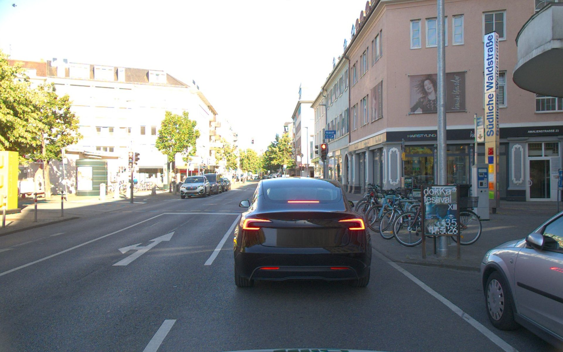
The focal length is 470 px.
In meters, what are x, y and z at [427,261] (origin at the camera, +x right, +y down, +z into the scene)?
(2.45, 1.46, 8.23)

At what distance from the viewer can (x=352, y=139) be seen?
38.8 m

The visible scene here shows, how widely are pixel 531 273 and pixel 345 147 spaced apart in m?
38.5

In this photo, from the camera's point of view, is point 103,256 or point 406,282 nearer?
point 406,282

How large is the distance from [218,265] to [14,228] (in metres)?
9.74

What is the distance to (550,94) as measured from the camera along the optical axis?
46.3 ft

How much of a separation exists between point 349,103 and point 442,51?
106 feet

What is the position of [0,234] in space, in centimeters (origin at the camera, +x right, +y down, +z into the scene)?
(-804, 165, 1332)

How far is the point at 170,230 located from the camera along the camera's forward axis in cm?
1325

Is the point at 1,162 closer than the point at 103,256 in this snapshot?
No

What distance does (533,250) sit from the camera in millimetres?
4277

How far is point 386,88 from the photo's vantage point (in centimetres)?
2752

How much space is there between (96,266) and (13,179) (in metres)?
13.9

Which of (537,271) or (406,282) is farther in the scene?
(406,282)

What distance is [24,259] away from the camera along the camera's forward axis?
29.8 feet

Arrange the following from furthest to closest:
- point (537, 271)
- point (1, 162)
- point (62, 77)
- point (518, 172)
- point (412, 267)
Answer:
point (62, 77), point (518, 172), point (1, 162), point (412, 267), point (537, 271)

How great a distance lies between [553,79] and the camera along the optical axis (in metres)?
11.9

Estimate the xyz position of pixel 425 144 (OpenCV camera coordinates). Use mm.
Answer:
(7911, -1573, 26990)

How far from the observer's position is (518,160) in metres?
25.2

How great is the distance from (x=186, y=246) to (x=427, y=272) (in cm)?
512

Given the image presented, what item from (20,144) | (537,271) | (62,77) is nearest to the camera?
(537,271)

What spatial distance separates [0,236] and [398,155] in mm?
20208

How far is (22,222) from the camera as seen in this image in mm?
16602
